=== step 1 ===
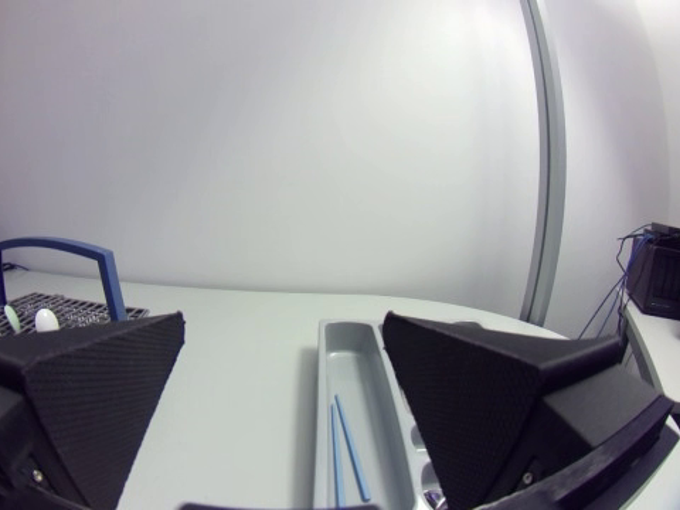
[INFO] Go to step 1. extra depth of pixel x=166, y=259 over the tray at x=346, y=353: 24.9 centimeters
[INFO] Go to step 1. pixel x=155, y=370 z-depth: 6.9 centimeters
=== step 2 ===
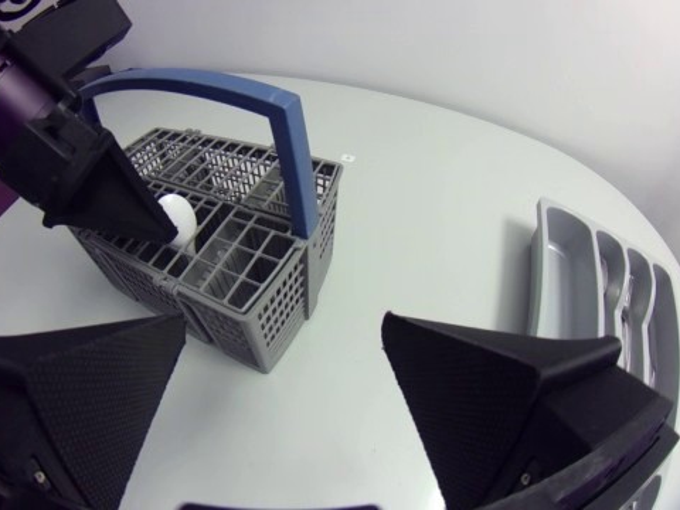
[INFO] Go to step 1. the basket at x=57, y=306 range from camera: 29.0 centimeters
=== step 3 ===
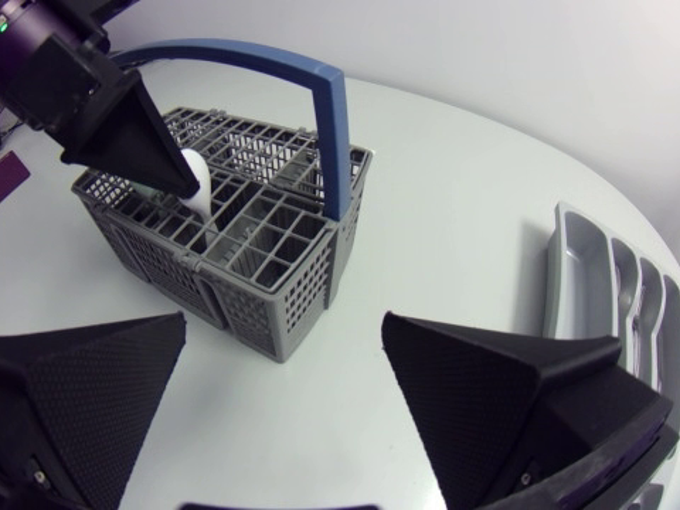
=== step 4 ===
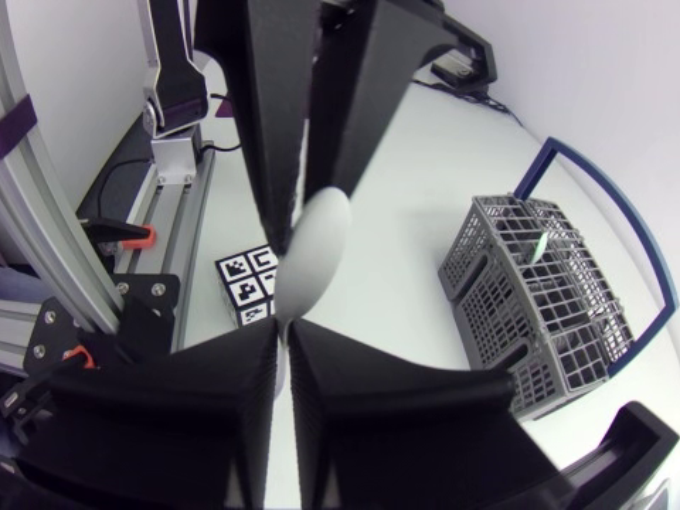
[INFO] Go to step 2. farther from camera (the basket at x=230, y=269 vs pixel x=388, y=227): pixel x=388, y=227
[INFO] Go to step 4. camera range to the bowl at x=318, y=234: 7.8 centimeters
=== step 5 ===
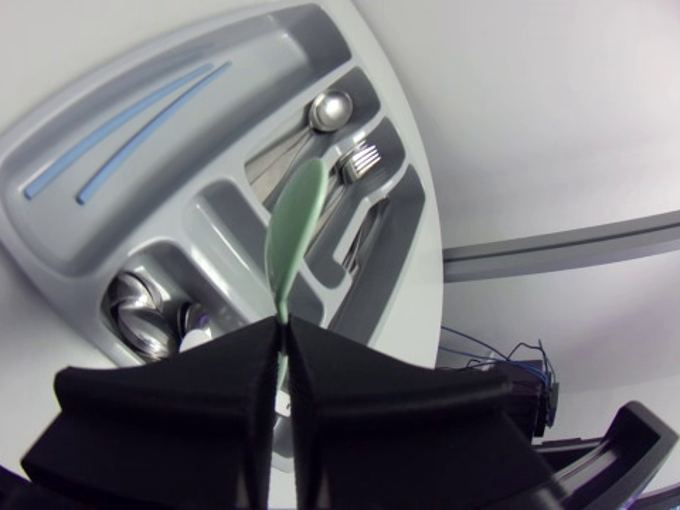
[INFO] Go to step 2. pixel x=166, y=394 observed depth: 23.6 centimeters
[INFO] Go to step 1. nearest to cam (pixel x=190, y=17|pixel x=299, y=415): pixel x=299, y=415
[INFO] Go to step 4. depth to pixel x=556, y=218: 32.2 centimeters
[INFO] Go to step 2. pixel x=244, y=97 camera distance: 13.6 centimeters
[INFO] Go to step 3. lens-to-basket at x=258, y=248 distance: 18.2 centimeters
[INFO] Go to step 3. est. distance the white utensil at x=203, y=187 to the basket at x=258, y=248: 4.8 centimeters
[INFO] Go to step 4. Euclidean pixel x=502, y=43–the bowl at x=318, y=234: 120.5 centimeters
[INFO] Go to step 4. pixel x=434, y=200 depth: 50.0 centimeters
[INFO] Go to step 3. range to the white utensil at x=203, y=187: 17.0 centimeters
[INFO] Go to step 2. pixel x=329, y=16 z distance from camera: 51.9 centimeters
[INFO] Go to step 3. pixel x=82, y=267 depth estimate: 28.6 centimeters
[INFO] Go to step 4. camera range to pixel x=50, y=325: 21.2 centimeters
